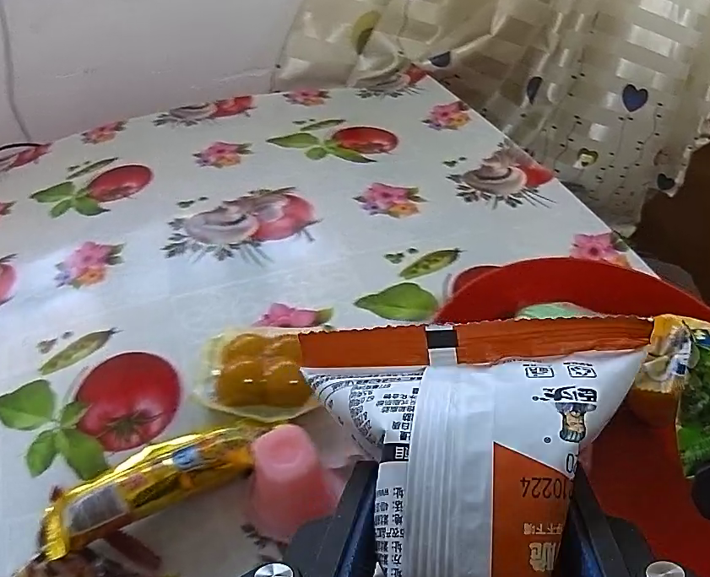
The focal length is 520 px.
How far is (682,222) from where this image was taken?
917 mm

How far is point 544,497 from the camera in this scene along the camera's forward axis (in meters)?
0.081

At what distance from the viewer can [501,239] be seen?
0.391 metres

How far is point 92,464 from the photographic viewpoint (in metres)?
0.234

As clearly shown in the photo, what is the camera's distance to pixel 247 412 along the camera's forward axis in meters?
0.253

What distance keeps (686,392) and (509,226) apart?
0.986 ft

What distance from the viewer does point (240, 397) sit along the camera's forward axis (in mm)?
257

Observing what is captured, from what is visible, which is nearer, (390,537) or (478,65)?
(390,537)

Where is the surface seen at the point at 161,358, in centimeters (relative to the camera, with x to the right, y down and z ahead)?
(-11.5, 3.7, 28.9)

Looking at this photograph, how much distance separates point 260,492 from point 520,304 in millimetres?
174

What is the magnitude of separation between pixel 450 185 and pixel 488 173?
4.5 cm

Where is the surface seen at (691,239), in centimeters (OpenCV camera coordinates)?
(68.1, -12.0, 90.7)

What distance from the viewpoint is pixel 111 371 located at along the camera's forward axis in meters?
0.279

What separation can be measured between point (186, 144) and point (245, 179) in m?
0.107

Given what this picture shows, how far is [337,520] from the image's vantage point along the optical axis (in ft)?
0.293

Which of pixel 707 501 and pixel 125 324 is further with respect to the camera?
pixel 125 324

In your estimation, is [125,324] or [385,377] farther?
[125,324]
